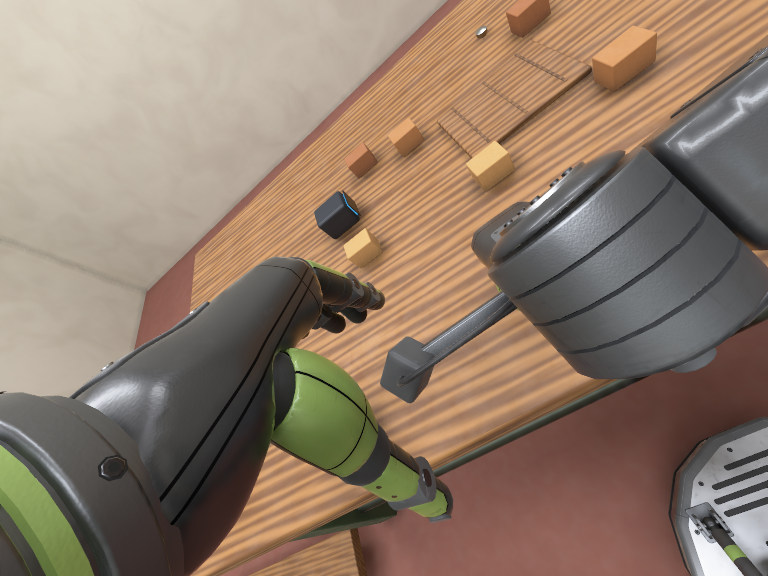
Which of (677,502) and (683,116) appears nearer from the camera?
(683,116)

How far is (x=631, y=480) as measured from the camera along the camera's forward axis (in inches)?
37.33

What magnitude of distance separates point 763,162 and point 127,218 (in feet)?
13.553

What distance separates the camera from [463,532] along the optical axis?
112.7 centimetres

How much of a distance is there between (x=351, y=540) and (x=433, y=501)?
1.330 metres

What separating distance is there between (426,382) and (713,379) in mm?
1204

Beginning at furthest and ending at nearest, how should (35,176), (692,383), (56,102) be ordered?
1. (35,176)
2. (56,102)
3. (692,383)

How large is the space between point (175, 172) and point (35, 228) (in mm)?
1388

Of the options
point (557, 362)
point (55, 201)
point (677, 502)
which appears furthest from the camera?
point (55, 201)

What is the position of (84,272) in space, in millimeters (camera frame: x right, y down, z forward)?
(-3144, -163, 3457)

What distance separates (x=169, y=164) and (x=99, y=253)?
4.323 feet

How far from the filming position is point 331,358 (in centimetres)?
70.0

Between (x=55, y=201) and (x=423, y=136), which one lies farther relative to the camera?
(x=55, y=201)

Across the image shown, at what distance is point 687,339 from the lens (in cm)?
9.2

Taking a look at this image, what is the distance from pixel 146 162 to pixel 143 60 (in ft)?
2.688

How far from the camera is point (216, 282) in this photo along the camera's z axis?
1156 mm

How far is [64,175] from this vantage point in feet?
9.197

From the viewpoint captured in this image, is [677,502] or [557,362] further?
[677,502]

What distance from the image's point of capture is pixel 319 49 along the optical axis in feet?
8.834

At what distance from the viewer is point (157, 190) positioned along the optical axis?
3.116 meters

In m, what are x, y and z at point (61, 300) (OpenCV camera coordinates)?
(-3.060, 0.119, 3.126)

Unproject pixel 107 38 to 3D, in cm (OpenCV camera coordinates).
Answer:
(-191.9, -173.2, 228.6)

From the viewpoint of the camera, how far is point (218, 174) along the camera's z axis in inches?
125.05
